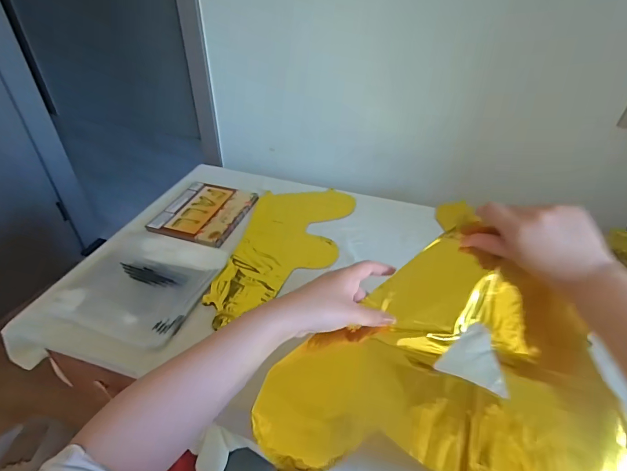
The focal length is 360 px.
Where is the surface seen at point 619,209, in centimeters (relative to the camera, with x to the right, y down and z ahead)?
(67.4, -5.7, 80.3)

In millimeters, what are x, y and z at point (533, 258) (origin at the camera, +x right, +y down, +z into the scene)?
(228, 24, 378)

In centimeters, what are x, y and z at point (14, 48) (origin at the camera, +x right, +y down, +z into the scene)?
(-109.0, -68.2, 133.0)

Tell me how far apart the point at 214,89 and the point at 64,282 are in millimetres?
664

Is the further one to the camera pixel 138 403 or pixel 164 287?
pixel 164 287

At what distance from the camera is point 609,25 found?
3.031 ft

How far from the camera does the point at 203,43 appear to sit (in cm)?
95.7

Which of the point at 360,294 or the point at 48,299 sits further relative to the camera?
the point at 48,299

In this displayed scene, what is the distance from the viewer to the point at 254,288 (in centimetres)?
64.5

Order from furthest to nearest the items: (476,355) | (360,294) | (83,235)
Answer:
(83,235) > (476,355) > (360,294)

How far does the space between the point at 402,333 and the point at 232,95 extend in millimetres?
877

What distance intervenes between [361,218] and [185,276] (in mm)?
390

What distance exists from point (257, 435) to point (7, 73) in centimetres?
160.6

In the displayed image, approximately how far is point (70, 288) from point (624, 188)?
1107mm

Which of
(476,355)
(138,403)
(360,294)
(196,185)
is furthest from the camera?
(196,185)

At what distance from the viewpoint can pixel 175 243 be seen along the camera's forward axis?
0.699 meters

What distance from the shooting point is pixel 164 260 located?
2.151ft

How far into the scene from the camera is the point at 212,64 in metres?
0.990

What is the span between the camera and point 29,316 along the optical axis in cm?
56.1

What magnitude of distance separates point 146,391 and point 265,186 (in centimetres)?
60.5

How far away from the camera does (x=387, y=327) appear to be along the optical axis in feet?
1.358

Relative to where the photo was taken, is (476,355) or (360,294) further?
(476,355)

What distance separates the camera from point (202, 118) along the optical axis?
1.108m
